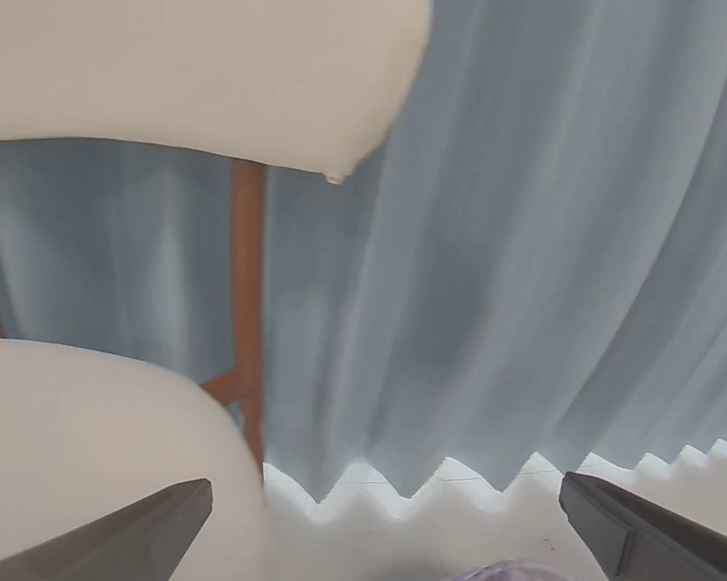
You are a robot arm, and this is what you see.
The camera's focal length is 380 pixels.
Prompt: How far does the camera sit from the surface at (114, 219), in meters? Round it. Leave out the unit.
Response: 0.42

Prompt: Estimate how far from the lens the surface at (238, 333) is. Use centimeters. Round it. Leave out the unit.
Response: 37

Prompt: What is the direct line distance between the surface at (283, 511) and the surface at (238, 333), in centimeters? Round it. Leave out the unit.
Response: 48

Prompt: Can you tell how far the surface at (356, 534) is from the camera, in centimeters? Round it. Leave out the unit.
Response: 63

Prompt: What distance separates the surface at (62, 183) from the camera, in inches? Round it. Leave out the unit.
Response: 14

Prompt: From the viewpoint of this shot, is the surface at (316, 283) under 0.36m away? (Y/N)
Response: N

